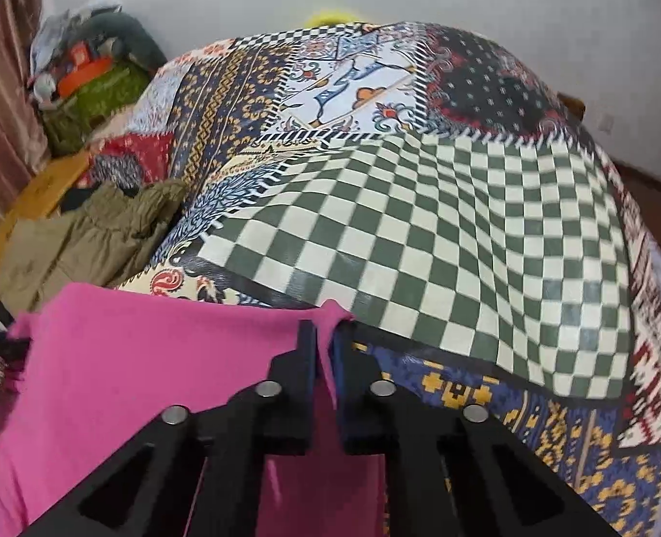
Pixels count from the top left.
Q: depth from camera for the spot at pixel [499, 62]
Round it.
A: The spot at pixel [499, 62] sits about 0.24 meters away.
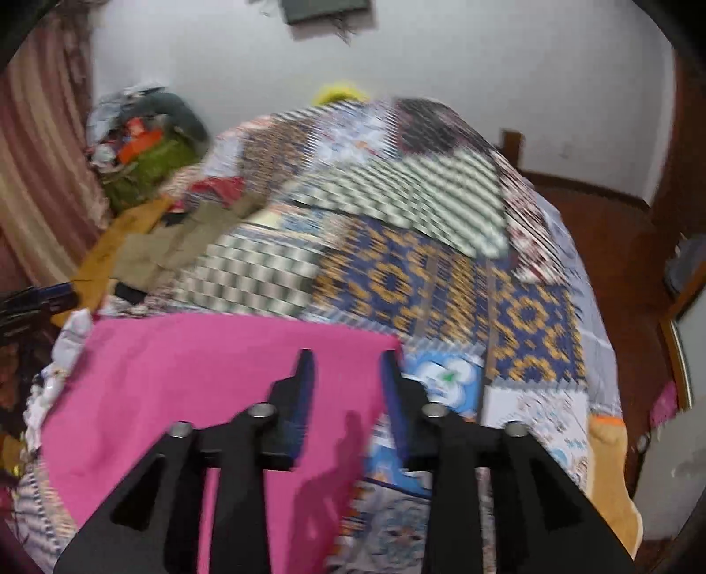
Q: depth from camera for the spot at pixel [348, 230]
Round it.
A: The spot at pixel [348, 230] sits about 0.30 meters away.
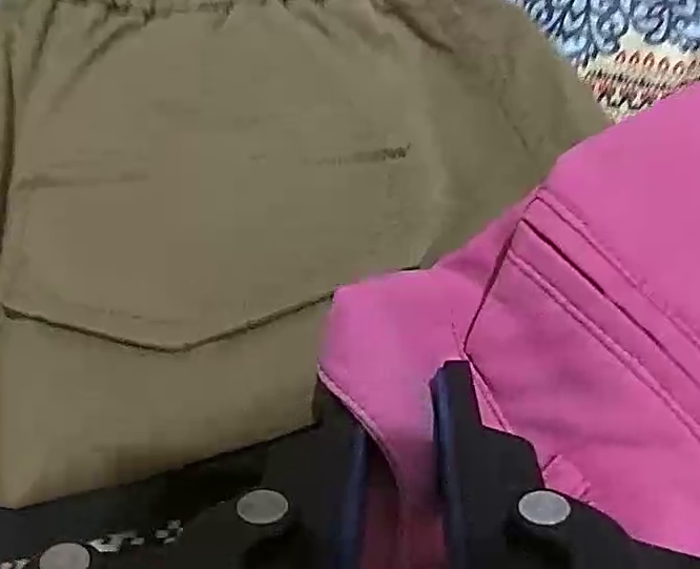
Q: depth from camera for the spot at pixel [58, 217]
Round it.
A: The spot at pixel [58, 217] sits about 0.17 meters away.
